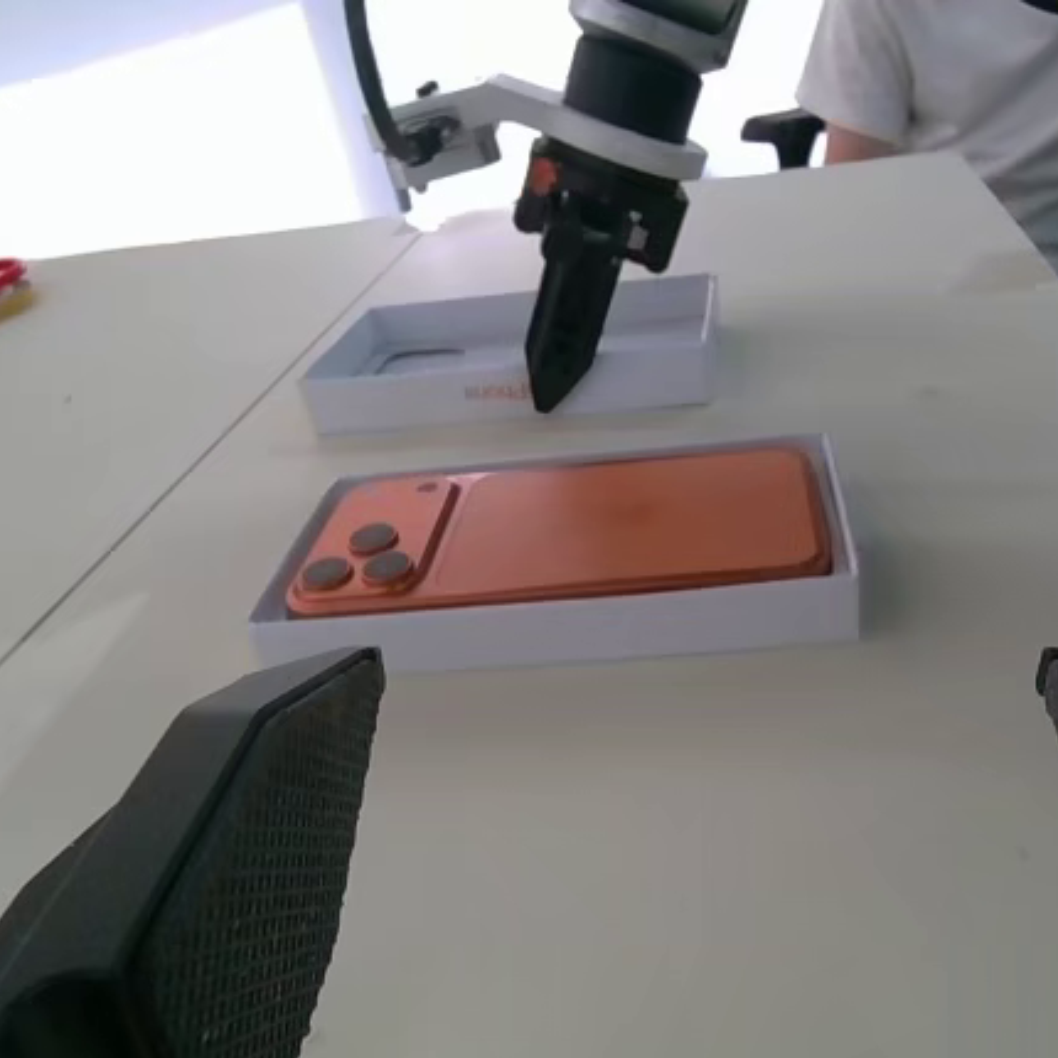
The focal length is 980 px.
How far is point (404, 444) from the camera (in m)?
0.416
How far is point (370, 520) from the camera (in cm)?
30.6
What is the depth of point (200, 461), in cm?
43.4
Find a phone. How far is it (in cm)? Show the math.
Position in the image: (707, 517)
Edges: (309, 552), (824, 510)
Apparent size = √((824 - 309)² + (552 - 510)²) = 517 px
Physical size ≈ 15.5 cm
Distance = focal length · physical size / apparent size = 980 · 15.5 / 517 = 29.4 cm
